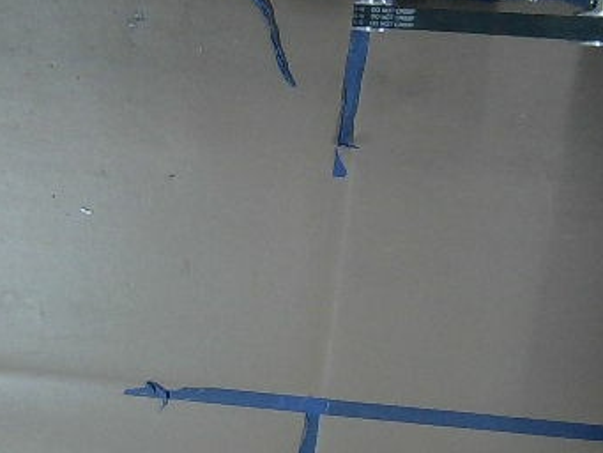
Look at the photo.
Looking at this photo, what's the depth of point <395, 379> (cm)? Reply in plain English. Roughly 48.6 cm from the viewpoint.
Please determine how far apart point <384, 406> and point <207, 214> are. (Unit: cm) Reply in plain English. Straight line: 15.5 cm.
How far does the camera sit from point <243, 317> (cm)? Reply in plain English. Somewhere near 47.5 cm.
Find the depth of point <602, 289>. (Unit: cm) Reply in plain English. Depth: 47.4 cm.
